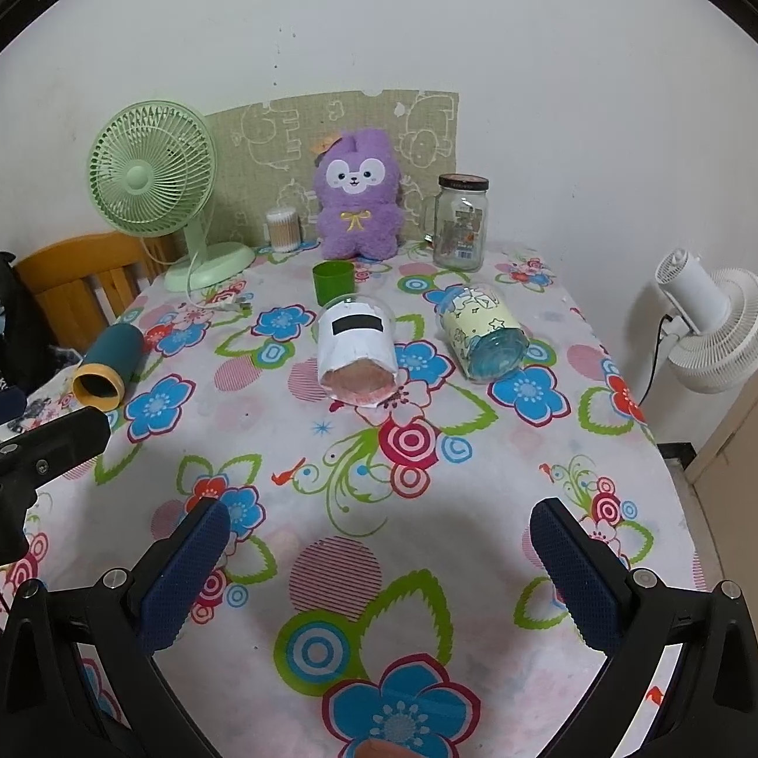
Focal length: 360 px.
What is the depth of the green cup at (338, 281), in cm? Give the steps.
Physical size ≈ 4.8 cm
Edges: (314, 285), (354, 279)
Size in the image = sqrt((354 - 314)^2 + (285 - 279)^2) = 40 px
Distance from the camera = focal length * physical size / size in the image = 360 * 4.8 / 40 = 43.2 cm
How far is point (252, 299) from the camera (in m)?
0.460
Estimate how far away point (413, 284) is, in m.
0.472
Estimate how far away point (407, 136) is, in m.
0.480
